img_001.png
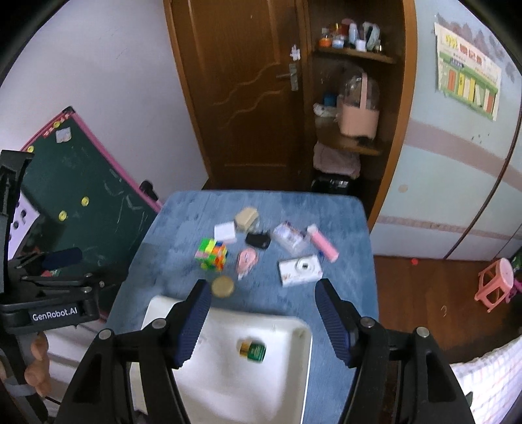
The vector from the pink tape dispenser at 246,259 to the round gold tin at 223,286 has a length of 8.4 cm.
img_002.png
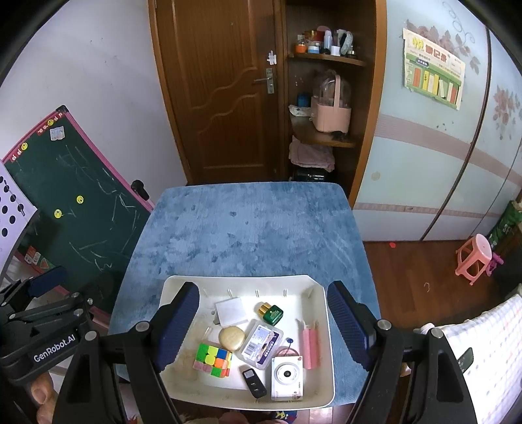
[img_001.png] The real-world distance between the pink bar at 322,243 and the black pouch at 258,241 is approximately 15.6 cm.
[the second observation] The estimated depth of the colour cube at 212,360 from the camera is 29.3 cm.
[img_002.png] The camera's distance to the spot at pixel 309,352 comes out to 32.1 cm.
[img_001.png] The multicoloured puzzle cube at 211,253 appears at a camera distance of 44.3 cm.
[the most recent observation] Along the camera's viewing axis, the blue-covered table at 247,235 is 54.3 cm out.
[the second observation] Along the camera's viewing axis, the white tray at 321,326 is 32.6 cm out.
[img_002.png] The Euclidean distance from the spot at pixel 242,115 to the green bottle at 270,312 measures 136.3 cm.
